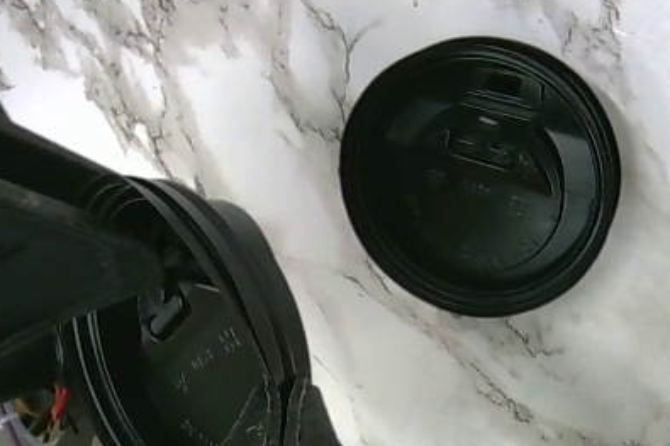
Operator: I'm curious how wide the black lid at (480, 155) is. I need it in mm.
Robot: 91
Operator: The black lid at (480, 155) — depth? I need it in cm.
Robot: 22.3
